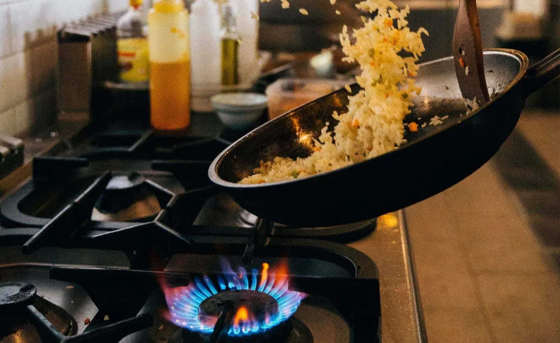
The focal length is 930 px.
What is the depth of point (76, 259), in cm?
141.3
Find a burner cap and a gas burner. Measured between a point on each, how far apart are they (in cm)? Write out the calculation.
Burner cap: pixel (239, 301), depth ≈ 125.2 cm
Gas burner: pixel (239, 299), depth ≈ 125.8 cm
Gap across the image ≈ 0.3 cm
Depth gap = 125.8 - 125.2 = 0.6 cm
Straight-line distance = sqrt(gap across the image^2 + depth gap^2) = sqrt(0.3^2 + 0.6^2) = 0.7 cm
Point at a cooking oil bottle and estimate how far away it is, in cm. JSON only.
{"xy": [229, 47], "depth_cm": 202.5}
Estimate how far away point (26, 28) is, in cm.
180.3
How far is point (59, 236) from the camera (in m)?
1.40
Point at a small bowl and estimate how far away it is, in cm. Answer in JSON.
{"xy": [239, 108], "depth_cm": 184.1}
